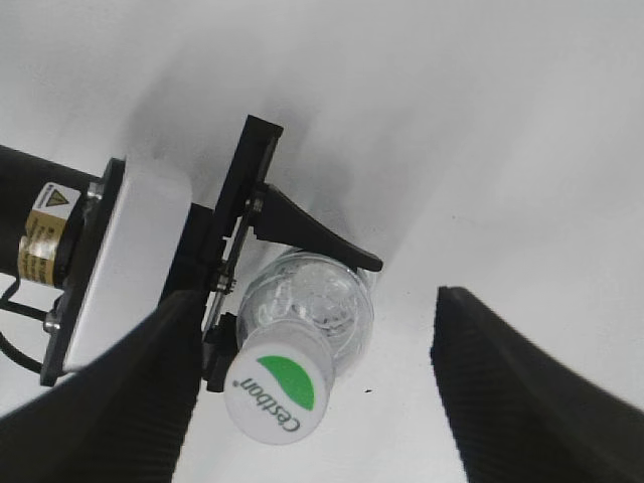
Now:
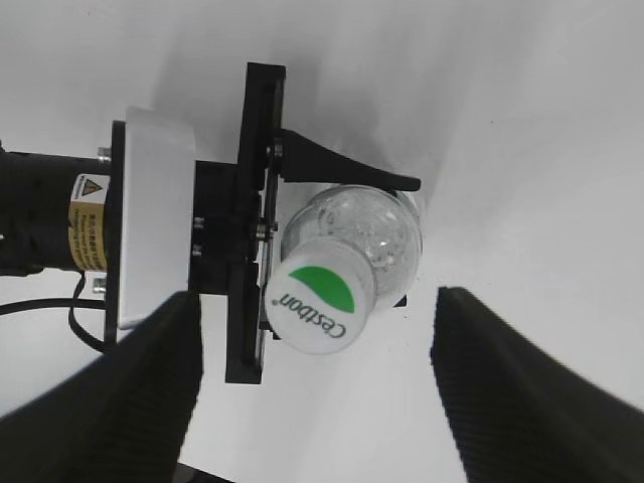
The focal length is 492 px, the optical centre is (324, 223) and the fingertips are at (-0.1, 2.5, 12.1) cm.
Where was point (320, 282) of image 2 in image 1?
[286, 374]
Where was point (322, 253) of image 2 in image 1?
[292, 343]
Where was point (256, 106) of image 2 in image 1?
[246, 158]
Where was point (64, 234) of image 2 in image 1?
[15, 241]
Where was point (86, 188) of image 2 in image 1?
[51, 199]
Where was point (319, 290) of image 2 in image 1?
[283, 382]
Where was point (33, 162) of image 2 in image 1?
[2, 158]
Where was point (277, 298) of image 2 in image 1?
[239, 380]
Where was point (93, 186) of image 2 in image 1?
[59, 199]
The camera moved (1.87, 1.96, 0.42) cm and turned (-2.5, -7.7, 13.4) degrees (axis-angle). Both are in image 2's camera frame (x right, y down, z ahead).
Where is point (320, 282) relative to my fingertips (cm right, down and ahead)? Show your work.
Same point in image 1: (286, 374)
Lens distortion: small
With the camera's turn undone = (286, 374) rotated by (2.5, 7.7, -13.4) degrees = (385, 348)
Shift in y = 348 − 282 = 66 px
Pixels from centre = 348 − 223 = 125 px
Depth = (focal length × move down − pixels from centre × move ahead) / shift = (492 × 1.96 − 125 × 0.42) / 66 = (964.32 − 52.5) / 66 = 911.82 / 66 = 13.8 cm
Right of the camera = (x − centre x) × depth / focal length = (320 − 324) × 13.8 / 492 = -0.1 cm
Down from the camera = (y − centre y) × depth / focal length = (282 − 223) × 13.8 / 492 = 1.7 cm
Offset = (right, down, depth) − fingertips = (-0.1, 1.7, 13.8) − (-0.1, 2.5, 12.1) = (0.0, -0.8, 1.7) cm
Between the fingers? no
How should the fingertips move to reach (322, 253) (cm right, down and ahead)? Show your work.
Same point in image 1: (292, 343)
Lens distortion: small
With the camera's turn undone = (292, 343) rotated by (2.5, 7.7, -13.4) degrees = (384, 317)
Shift in y = 317 − 253 = 64 px
Pixels from centre = 317 − 223 = 94 px
Depth = (focal length × move down − pixels from centre × move ahead) / shift = (492 × 1.96 − 94 × 0.42) / 64 = (964.32 − 39.48) / 64 = 924.84 / 64 = 14.5 cm
Right of the camera = (x − centre x) × depth / focal length = (322 − 324) × 14.5 / 492 = -0.1 cm
Down from the camera = (y − centre y) × depth / focal length = (253 − 223) × 14.5 / 492 = 0.9 cm
Offset = (right, down, depth) − fingertips = (-0.1, 0.9, 14.5) − (-0.1, 2.5, 12.1) = (0.0, -1.6, 2.4) cm
Between the fingers? no
